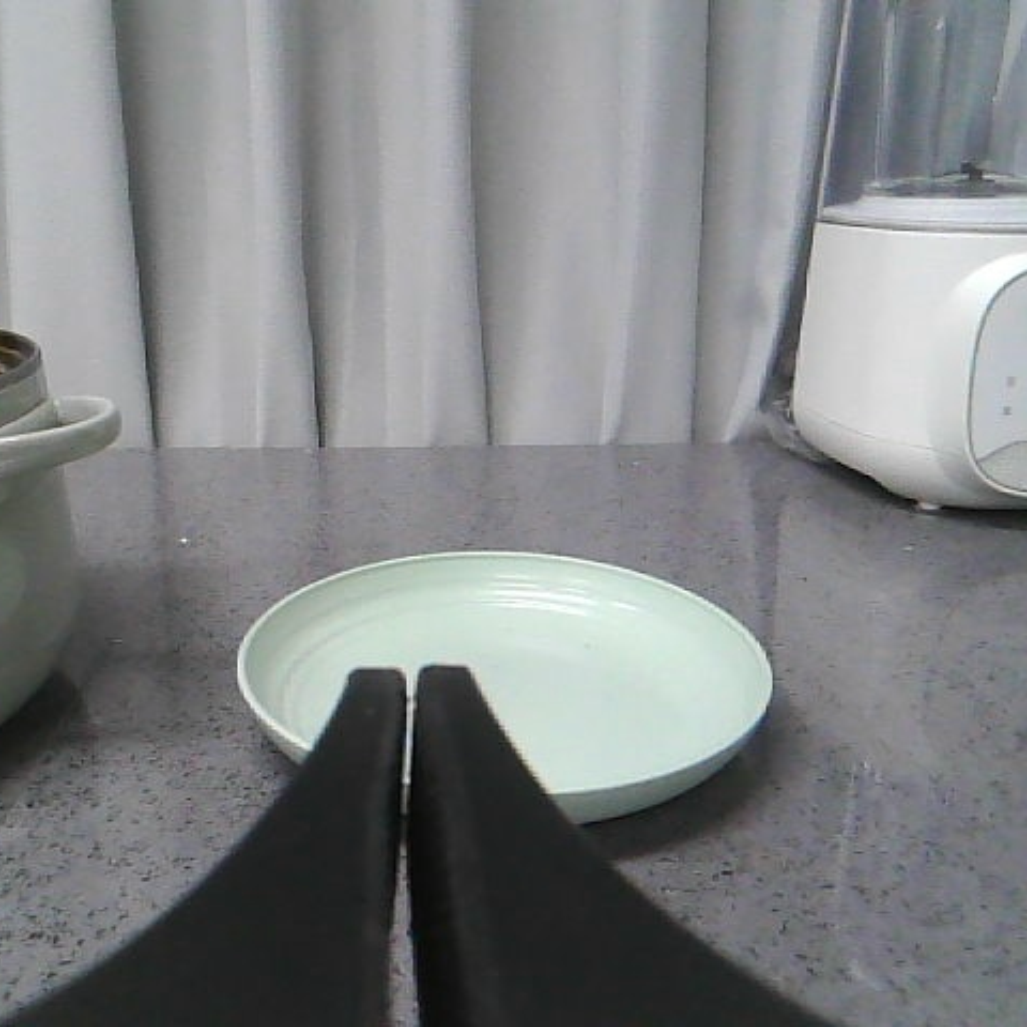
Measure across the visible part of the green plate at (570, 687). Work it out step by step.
Physical size ≈ 19.6 cm
Opposite edges: (259, 619), (755, 728)
Size in the image = √((755 - 259)² + (728 - 619)²) = 508 px
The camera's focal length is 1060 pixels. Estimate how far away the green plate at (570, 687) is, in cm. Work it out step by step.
Distance = focal length · physical size / size in the image = 1060 · 19.6 / 508 = 40.9 cm
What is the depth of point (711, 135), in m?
0.734
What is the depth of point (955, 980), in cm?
27.8
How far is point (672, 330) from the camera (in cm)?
77.6
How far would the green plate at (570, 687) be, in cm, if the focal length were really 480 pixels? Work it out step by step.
Distance = focal length · physical size / size in the image = 480 · 19.6 / 508 = 18.5 cm
